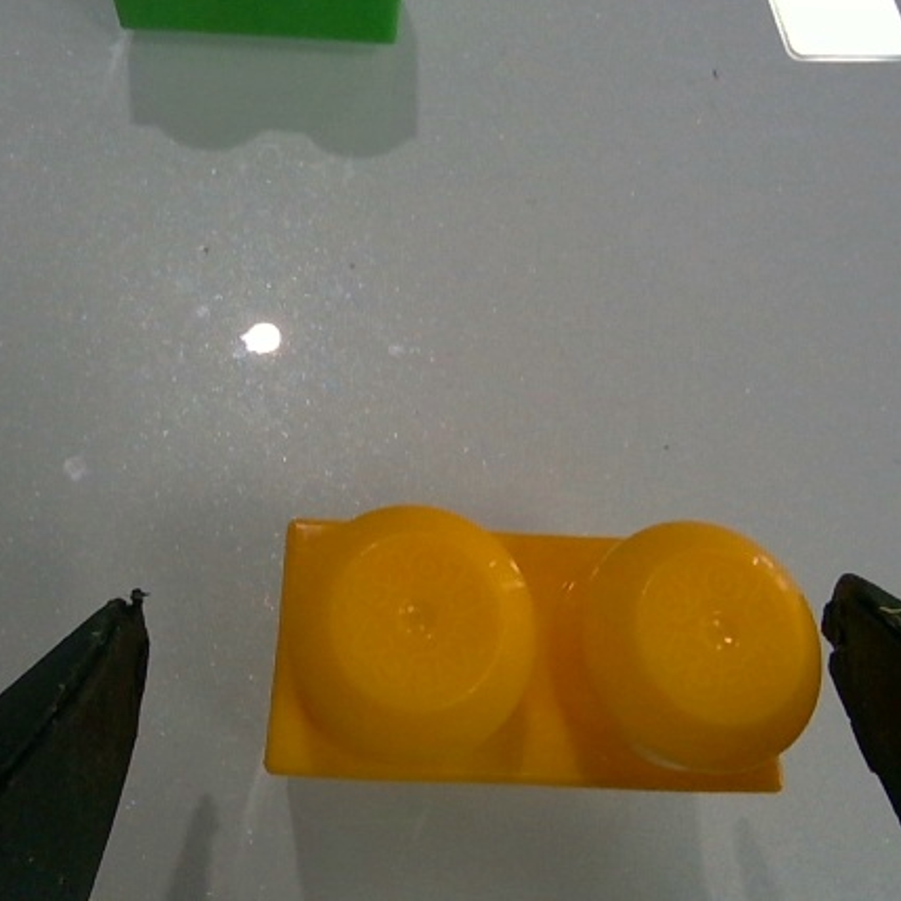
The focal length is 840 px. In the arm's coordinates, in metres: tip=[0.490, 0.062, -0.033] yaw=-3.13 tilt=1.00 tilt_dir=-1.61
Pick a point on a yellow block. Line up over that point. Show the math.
Yellow block: pixel (534, 673)
Spot straight below the gripper: (462, 586)
Error right in the image ~ 0.008 m
Error up in the image ~ -0.010 m
Image right, in the arm's axes = (cos(yaw), sin(yaw)) = (cos(-3.13), sin(-3.13)) = (-1.000, -0.012)
Image up, in the arm's axes = (-sin(yaw), cos(yaw)) = (0.012, -1.000)
Move = error right * image right + error up * image up = 0.008 * (-1.000, -0.012) + (-0.010) * (0.012, -1.000) = (-0.008, 0.010) m
New position = tip + move = (0.490, 0.062) + (-0.008, 0.010) = (0.482, 0.072) m
Distance to move = sqrt((-0.008)**2 + 0.010**2) = 0.013 m
Lined up before moving (within 0.02 m)? 0.013 < 0.02, so yes
